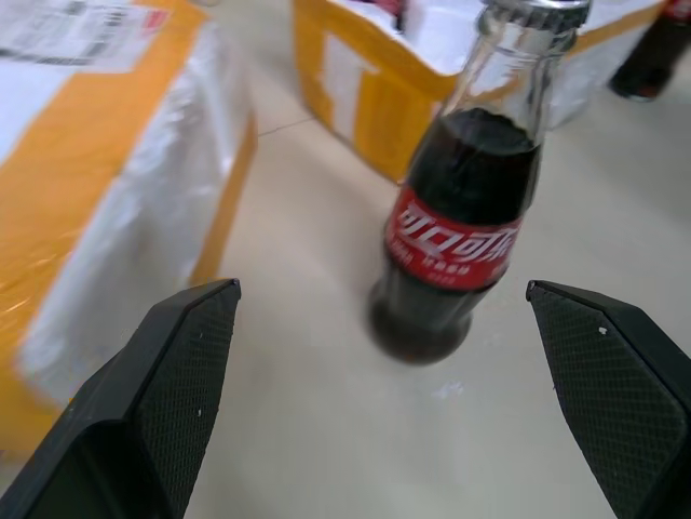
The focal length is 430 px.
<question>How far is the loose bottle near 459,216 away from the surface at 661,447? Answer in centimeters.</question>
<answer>about 10.5 cm</answer>
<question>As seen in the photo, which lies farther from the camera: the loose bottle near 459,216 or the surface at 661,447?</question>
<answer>the loose bottle near 459,216</answer>
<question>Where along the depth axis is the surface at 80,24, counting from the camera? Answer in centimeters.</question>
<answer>about 24.2 cm</answer>
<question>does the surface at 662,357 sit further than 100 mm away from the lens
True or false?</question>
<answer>false</answer>
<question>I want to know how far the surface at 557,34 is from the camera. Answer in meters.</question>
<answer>about 0.119 m</answer>
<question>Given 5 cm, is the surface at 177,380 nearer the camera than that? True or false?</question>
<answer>false</answer>
